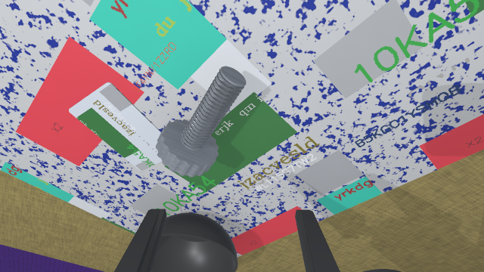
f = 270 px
How far from the tips of my gripper is the bolt? Tell me briefly.
Answer:
The gap is 8.8 cm.
Sideways, where's the bowl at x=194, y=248 compared to the fingertips? Tell me briefly.
Answer:
My estimate is 5.6 cm left.
lateral offset of the card from the gripper fingers? Tell me briefly.
Answer:
It comes to 10.2 cm left.
Compared with the jaws, is point x=482, y=266 on the left or the right? Tell me briefly.
Answer:
Going by the photo, right.
What side-to-side motion aligns the claw with point x=481, y=42? Tell me briefly.
Answer:
For point x=481, y=42: 16.1 cm right.
Is the gripper going to be short of the card even after moving 5 cm in the direction it points? Return a boolean.
Answer:
true
